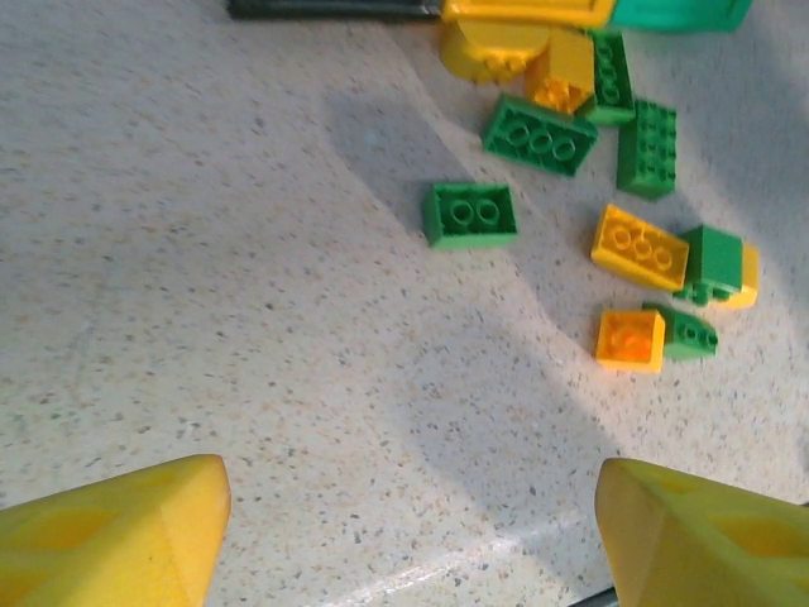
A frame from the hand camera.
**Question:** If the camera image were accidentally flipped horizontally once, which side of the gripper would the small green brick at (647, 142) be on, left or right?
[1] left [2] right
**Answer:** [1]

**Question:** If the photo were rotated 90 degrees clockwise, which would be further left: the yellow brick at (630, 247) or the small green brick at (647, 142)?
[1] the small green brick [2] the yellow brick
**Answer:** [2]

**Question:** With the least rotation, the arm should get the yellow brick at (630, 247) off the edge of the image. Should the camera yaw right or left?
[1] left [2] right
**Answer:** [1]

**Question:** If you had to nudge the yellow brick at (630, 247) out of the gripper's reach, which direction, left or right, in the camera frame would you nudge it?
[1] right [2] left
**Answer:** [1]

